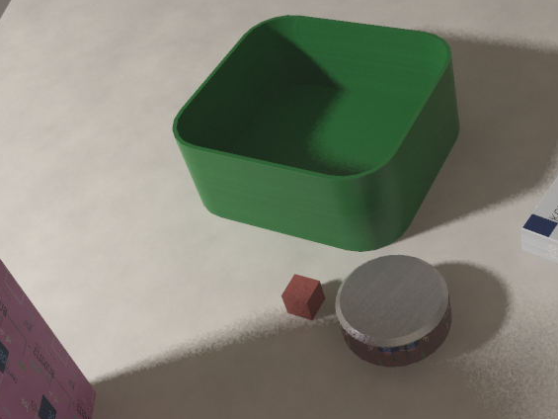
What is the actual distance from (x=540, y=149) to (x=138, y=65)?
0.47 metres

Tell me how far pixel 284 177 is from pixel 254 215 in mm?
77

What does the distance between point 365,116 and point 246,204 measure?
164 millimetres

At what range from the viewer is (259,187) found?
0.71 metres

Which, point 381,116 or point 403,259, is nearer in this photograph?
point 403,259

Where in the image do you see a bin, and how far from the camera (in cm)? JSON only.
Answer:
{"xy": [324, 126], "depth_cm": 83.1}

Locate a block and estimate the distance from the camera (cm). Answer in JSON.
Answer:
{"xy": [303, 296], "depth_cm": 66.7}

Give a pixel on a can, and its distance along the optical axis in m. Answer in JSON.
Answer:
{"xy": [394, 310], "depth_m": 0.622}

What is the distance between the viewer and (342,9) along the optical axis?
969 mm

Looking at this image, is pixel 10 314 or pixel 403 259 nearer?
pixel 10 314

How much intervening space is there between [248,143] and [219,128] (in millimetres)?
38

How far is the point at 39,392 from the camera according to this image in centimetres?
58.9

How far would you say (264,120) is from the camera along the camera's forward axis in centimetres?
86.0

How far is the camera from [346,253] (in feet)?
2.35

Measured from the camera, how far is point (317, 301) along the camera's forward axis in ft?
2.23

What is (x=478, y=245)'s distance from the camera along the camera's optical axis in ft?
2.26

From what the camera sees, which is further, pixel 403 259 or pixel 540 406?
pixel 403 259

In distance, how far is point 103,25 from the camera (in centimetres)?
106.3

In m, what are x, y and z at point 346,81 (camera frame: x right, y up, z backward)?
(0.067, 0.128, -0.853)

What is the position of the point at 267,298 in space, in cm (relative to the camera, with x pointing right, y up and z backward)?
(-1.0, -7.3, -70.4)
